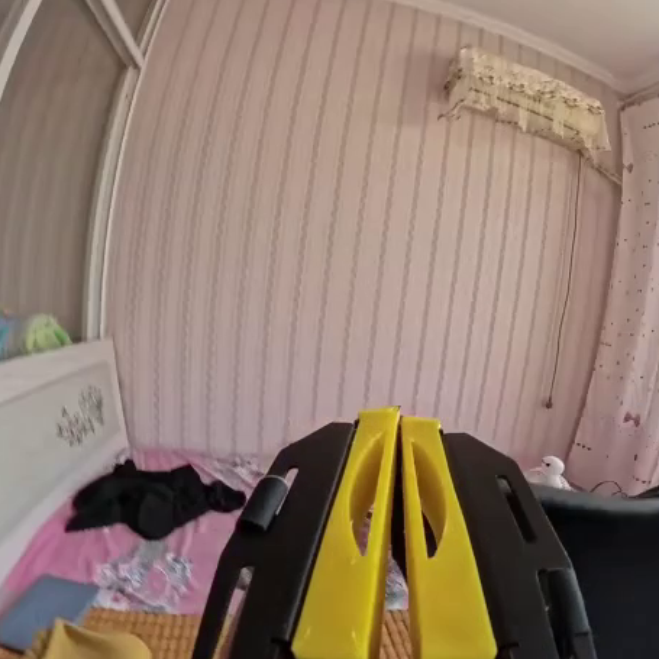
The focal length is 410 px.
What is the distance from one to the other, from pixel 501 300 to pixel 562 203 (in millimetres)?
797

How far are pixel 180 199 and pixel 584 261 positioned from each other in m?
2.42

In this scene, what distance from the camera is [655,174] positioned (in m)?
2.00

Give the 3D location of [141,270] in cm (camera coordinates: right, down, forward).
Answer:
(-91.8, -31.0, 192.3)

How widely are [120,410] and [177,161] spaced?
121.5 cm

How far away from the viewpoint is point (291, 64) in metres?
1.98

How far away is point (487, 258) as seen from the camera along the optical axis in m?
2.26

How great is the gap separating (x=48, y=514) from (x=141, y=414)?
859 mm

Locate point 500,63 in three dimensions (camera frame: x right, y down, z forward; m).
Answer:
(0.880, -1.579, 1.979)

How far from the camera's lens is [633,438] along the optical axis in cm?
193.8

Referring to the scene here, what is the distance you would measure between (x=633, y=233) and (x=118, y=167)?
9.816 ft

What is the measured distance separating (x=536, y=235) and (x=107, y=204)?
2.37 metres

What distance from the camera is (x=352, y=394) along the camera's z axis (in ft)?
7.15

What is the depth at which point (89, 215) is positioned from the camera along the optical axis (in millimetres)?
1815

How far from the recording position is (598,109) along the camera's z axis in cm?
204.9

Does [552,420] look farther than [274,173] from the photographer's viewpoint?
Yes

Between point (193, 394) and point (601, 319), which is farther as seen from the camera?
point (601, 319)

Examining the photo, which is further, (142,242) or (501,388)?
(501,388)

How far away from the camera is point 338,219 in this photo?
2.08 meters

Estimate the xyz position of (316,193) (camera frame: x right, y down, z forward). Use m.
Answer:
(-0.080, -0.689, 2.051)

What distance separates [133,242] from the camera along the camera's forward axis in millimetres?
1909
